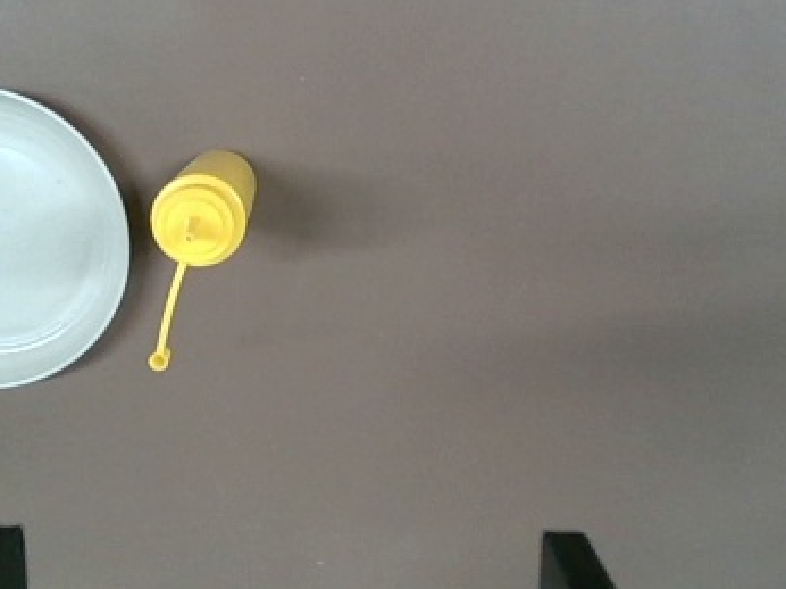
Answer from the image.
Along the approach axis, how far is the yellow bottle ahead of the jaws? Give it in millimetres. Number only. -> 275
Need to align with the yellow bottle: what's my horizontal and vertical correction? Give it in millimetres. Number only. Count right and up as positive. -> (-58, 41)
